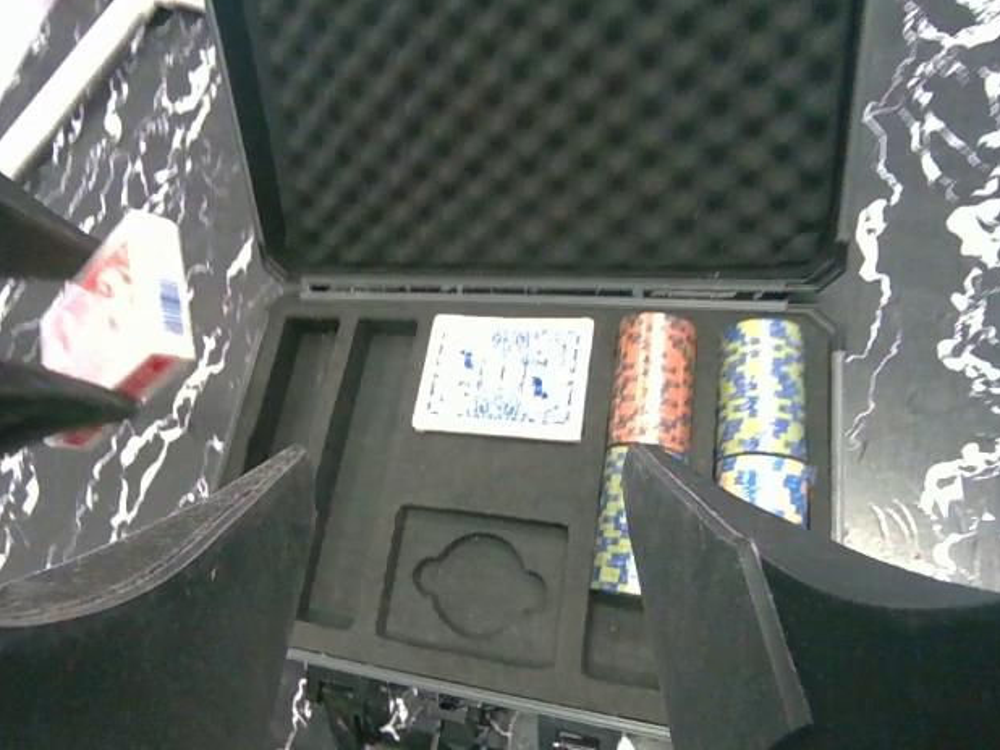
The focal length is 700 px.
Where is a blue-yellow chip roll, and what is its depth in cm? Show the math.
Pixel: (761, 411)
Opposite edges: (720, 390), (803, 390)
Span in the image = 803 - 720 = 83 px
Physical span ≈ 3.6 cm
Depth = focal length · physical span / span in the image = 700 · 3.6 / 83 = 30.4 cm
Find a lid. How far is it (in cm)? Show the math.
Pixel: (550, 128)
Opposite edges: (241, 131), (847, 131)
Span in the image = 847 - 241 = 606 px
Physical span ≈ 32.6 cm
Depth = focal length · physical span / span in the image = 700 · 32.6 / 606 = 37.7 cm
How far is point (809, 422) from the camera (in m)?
0.33
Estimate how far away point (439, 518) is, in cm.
37.0
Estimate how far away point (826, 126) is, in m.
0.33
